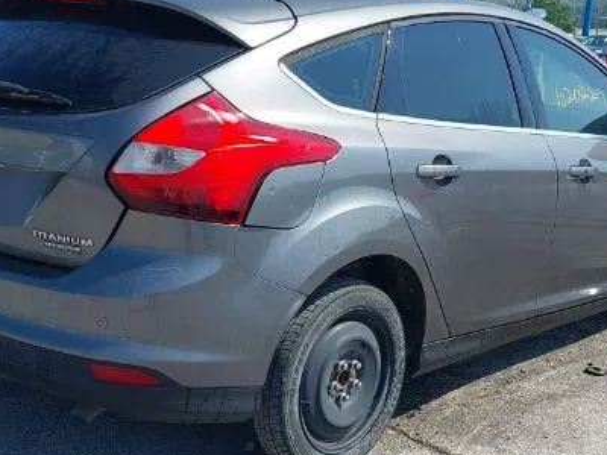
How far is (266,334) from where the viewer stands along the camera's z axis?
346 cm

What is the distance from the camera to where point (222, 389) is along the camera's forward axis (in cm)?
343

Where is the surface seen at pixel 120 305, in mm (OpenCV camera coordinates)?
(-536, 232, 3325)

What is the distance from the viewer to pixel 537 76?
4719 mm

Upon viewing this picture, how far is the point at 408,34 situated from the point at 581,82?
1.28 meters

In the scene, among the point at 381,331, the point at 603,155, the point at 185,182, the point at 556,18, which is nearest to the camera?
the point at 185,182

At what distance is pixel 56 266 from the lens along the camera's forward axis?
3.47 metres

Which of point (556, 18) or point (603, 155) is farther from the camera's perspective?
point (556, 18)

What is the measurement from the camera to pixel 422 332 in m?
4.12

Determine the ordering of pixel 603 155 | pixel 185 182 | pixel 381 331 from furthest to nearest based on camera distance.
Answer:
1. pixel 603 155
2. pixel 381 331
3. pixel 185 182

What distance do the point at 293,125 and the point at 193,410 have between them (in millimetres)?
941

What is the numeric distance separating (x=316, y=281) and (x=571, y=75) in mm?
2061

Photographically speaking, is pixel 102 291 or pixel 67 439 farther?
pixel 67 439

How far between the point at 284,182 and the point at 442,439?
54.9 inches

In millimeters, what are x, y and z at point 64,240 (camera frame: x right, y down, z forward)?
(-722, 40, 3447)

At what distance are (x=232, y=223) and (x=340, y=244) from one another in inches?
16.5

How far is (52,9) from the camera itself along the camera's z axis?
392cm

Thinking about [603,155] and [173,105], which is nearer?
[173,105]

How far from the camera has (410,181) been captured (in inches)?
152

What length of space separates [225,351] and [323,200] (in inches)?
22.6

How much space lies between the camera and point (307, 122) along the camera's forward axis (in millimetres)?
3556

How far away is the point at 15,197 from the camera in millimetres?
3564

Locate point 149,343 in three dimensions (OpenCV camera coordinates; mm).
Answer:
(-454, 346, 3329)
